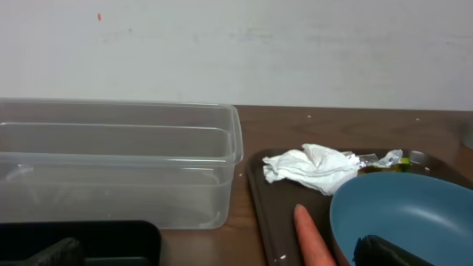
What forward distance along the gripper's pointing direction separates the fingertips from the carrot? 114 mm
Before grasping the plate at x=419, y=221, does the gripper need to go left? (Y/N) N
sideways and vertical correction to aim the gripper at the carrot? 92 mm to the right, then 127 mm down
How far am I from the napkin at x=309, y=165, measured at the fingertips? 311 mm
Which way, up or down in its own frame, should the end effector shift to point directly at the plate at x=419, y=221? down
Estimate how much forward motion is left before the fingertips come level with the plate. 184 mm
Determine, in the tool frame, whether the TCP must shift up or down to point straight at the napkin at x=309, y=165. down
